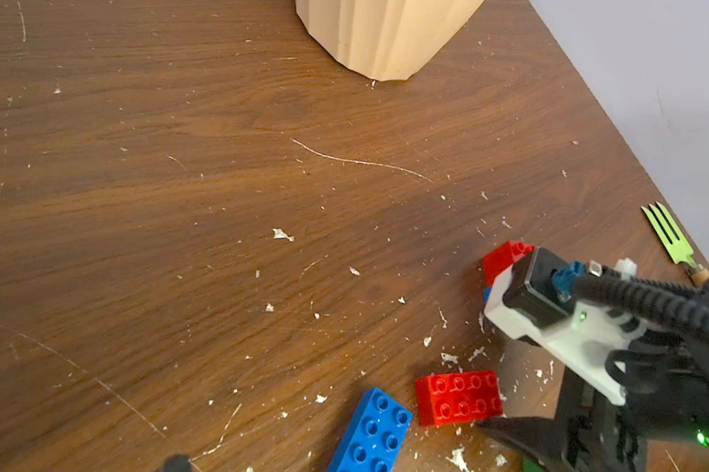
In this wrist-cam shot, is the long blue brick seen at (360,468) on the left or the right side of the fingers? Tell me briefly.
The long blue brick seen at (360,468)? left.
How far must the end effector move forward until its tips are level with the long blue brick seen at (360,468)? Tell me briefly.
Looks like 9.1 centimetres.
